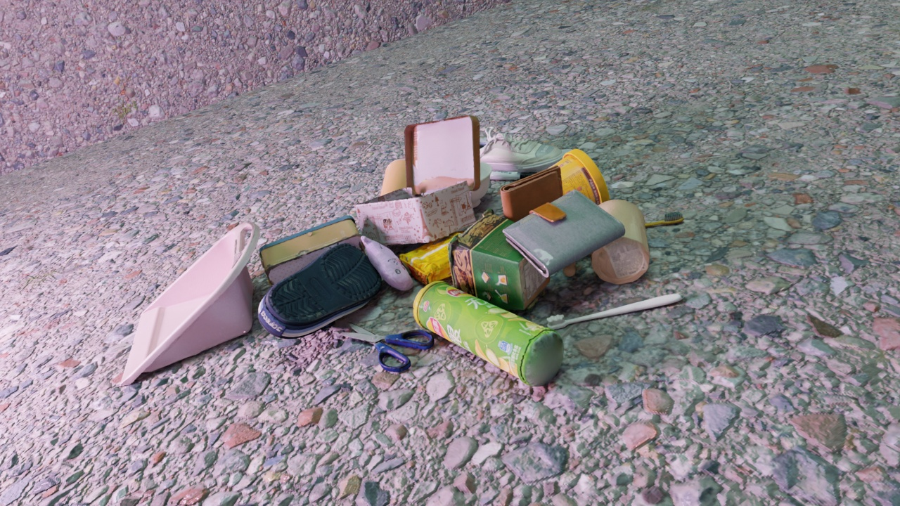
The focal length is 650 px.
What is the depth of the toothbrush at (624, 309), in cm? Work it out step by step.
Opposite edges: (547, 324), (682, 298)
Physical size parallel to the image plane ≈ 17.9 cm
Size in pixels = √((682 − 547)² + (324 − 298)²) = 137 px
Distance = focal length × physical size / size in pixels = 650 × 17.9 / 137 = 84.9 cm
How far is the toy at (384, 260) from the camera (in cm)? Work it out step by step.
Opposite edges: (364, 235), (403, 291)
Physical size parallel to the image plane ≈ 10.8 cm
Size in pixels = √((403 − 364)² + (291 − 235)²) = 68 px
Distance = focal length × physical size / size in pixels = 650 × 10.8 / 68 = 103.2 cm
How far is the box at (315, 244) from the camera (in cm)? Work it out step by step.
Opposite edges: (263, 267), (358, 229)
Physical size parallel to the image plane ≈ 17.3 cm
Size in pixels = √((358 − 263)² + (267 − 229)²) = 102 px
Distance = focal length × physical size / size in pixels = 650 × 17.3 / 102 = 110.2 cm
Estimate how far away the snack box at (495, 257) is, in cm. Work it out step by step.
Opposite edges: (473, 224), (526, 309)
Physical size parallel to the image plane ≈ 14.2 cm
Size in pixels = √((526 − 473)² + (309 − 224)²) = 100 px
Distance = focal length × physical size / size in pixels = 650 × 14.2 / 100 = 92.3 cm
